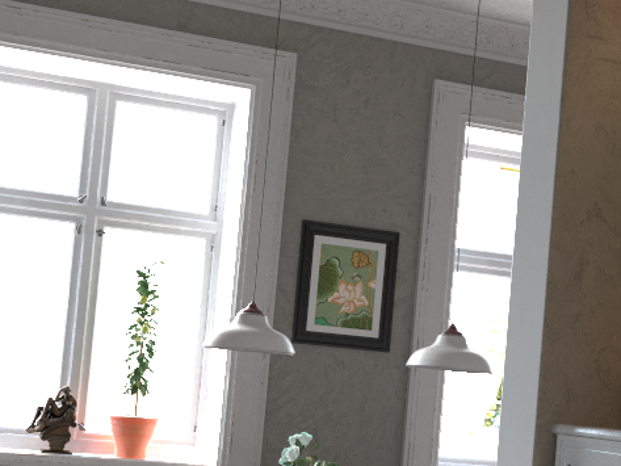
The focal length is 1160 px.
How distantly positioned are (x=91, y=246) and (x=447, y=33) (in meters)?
2.14

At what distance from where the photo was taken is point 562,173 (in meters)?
2.48

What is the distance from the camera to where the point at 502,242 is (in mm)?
10528

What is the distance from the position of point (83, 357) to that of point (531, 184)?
3.71 metres

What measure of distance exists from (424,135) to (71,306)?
2.00m

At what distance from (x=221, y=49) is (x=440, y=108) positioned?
1.18 metres

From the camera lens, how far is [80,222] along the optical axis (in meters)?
5.92

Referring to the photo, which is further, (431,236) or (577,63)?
(431,236)

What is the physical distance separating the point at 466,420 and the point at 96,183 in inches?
210

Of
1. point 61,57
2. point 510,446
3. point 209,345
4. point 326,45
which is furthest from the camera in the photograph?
point 326,45

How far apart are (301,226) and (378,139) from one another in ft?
2.02

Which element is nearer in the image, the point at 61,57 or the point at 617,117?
the point at 617,117

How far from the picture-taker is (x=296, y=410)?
18.8 feet

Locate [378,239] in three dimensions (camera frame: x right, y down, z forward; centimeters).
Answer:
(35, 4, 594)

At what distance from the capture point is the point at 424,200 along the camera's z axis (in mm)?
6020

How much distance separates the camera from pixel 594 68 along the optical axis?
2524mm

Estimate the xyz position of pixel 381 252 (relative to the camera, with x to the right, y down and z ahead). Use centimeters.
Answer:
(36, 10, 594)

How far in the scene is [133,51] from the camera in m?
5.66

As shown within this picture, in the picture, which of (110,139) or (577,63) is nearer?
(577,63)

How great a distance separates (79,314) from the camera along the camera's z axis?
584cm

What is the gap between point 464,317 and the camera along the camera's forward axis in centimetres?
1034

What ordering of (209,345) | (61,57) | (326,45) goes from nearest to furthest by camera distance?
(209,345) → (61,57) → (326,45)

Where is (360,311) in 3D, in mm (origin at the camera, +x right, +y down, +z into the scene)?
(253, 400, 5876)
